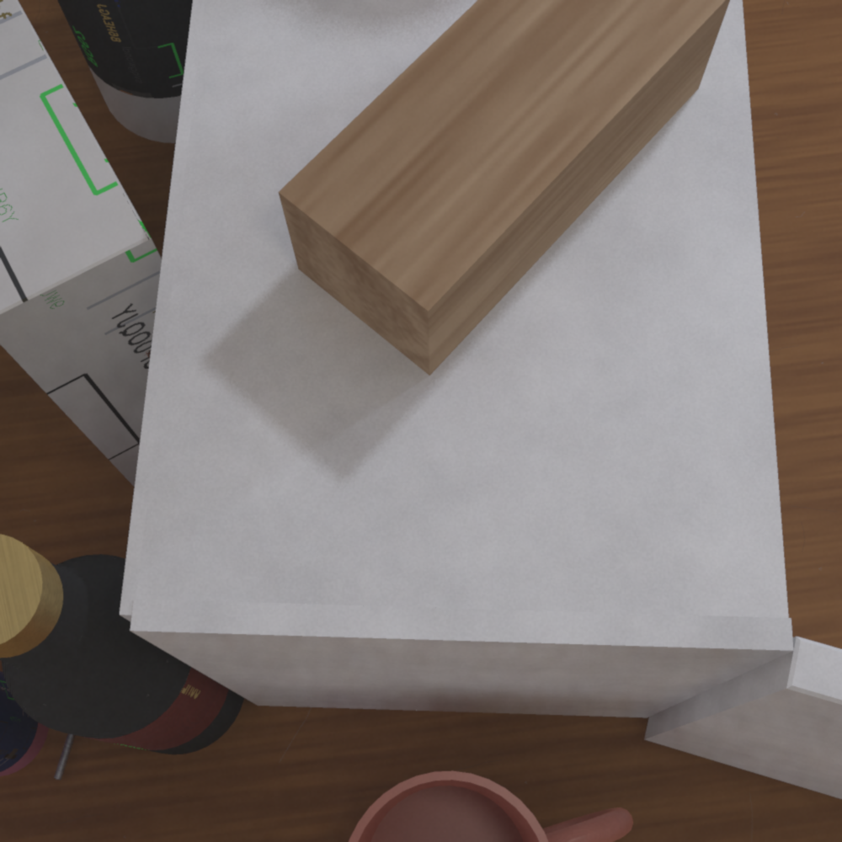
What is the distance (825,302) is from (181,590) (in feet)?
1.28

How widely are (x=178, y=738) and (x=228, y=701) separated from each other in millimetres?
36

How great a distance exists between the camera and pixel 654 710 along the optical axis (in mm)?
465

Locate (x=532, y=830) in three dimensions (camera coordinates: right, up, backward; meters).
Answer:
(0.040, -0.145, -0.399)

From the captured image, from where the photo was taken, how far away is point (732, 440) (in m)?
0.31

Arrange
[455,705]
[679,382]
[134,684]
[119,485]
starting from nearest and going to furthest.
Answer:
1. [679,382]
2. [134,684]
3. [455,705]
4. [119,485]

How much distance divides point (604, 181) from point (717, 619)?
0.13 metres

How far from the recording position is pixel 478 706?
473 millimetres

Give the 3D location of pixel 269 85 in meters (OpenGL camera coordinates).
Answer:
(-0.047, 0.105, -0.353)

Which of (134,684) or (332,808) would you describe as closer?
(134,684)

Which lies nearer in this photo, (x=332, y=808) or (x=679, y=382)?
(x=679, y=382)

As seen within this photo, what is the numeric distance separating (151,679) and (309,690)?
82 millimetres

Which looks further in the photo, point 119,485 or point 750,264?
point 119,485

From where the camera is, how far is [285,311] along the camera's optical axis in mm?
328

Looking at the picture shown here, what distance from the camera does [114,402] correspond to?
17.40 inches

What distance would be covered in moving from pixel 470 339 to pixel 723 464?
0.08m

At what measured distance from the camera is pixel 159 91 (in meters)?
0.56

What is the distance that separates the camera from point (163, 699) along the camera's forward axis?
1.249ft

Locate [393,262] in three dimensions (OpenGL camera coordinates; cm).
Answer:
(-0.7, 4.0, -28.4)

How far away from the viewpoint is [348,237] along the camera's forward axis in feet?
0.94

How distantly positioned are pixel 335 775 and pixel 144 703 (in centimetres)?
15.1

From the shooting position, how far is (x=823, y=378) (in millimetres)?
552

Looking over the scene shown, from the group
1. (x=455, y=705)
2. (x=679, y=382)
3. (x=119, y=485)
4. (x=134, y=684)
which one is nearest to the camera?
(x=679, y=382)
